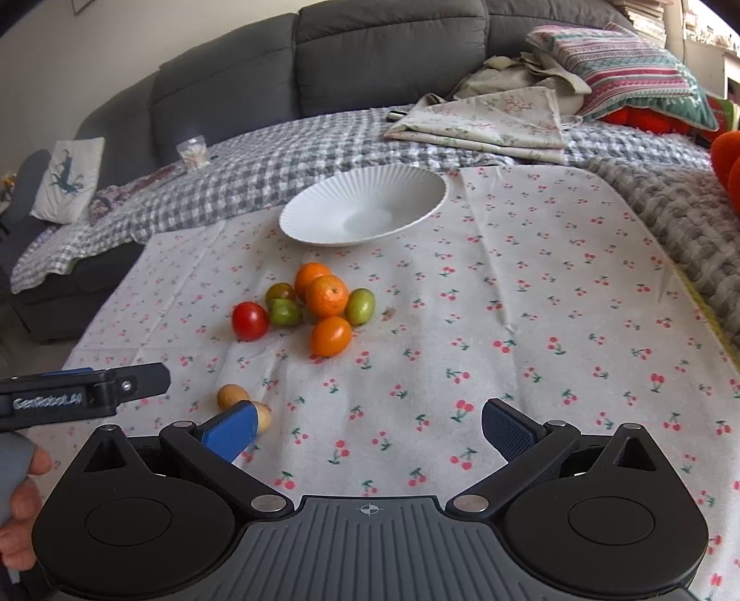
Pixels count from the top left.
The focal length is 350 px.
1. To move the red tomato @ [250, 322] away from the middle of the image, do I slide it left or right? Return JSON.
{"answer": "left"}
2. Which way should the pale tan round fruit @ [227, 395] slide to get closer to the centre of the photo, right or left? Return JSON.
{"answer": "right"}
